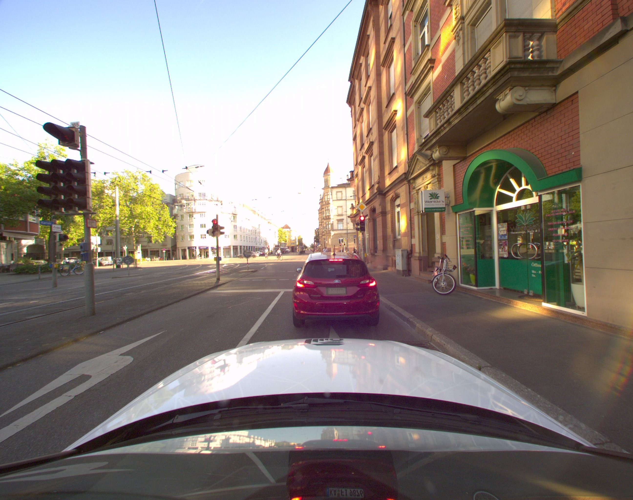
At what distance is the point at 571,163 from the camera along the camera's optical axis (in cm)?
412

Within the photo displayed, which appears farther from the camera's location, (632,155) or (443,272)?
(443,272)

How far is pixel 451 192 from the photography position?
7.52 meters

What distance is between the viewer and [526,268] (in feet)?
18.8

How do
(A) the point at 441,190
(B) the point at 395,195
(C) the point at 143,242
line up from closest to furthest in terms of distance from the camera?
(A) the point at 441,190
(B) the point at 395,195
(C) the point at 143,242

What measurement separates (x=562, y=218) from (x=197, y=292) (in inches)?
400

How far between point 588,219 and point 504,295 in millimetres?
2933

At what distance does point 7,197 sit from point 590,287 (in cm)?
3456

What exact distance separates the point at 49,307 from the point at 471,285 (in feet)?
40.0

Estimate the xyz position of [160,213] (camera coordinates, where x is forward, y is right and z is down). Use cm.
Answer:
(5794, -3931, -844)

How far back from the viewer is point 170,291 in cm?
880

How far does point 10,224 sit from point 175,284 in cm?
2178

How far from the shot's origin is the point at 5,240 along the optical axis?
79.9 ft

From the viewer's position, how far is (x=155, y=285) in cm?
1073

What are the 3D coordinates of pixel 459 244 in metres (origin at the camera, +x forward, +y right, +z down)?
(7.38, 4.31, -0.11)

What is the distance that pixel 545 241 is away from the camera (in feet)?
15.5

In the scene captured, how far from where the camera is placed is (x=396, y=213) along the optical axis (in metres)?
13.6

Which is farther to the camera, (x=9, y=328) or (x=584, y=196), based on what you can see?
(x=9, y=328)

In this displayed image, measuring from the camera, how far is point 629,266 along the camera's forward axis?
338 centimetres

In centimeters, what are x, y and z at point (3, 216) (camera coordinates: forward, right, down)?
(1972, -2646, -265)

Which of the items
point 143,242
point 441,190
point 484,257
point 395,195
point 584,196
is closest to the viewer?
point 584,196

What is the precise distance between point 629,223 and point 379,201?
464 inches

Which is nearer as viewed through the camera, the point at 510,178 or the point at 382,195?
the point at 510,178
